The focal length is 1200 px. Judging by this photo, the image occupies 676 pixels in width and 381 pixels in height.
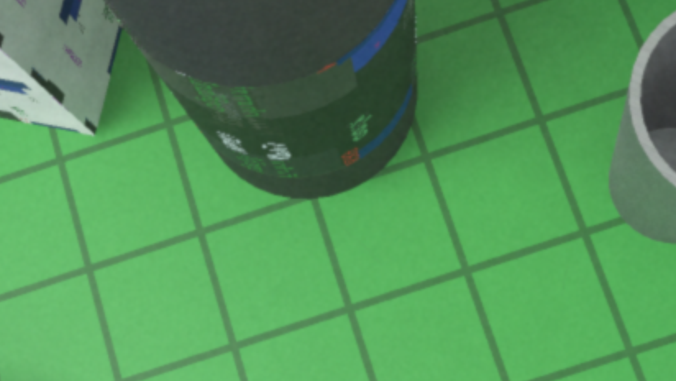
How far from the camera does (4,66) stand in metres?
0.394

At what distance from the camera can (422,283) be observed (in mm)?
460

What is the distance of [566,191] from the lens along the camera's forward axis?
1.520 ft

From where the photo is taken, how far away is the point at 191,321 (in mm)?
464

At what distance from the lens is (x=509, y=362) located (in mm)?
452

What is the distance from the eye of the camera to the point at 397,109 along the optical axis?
41.8cm
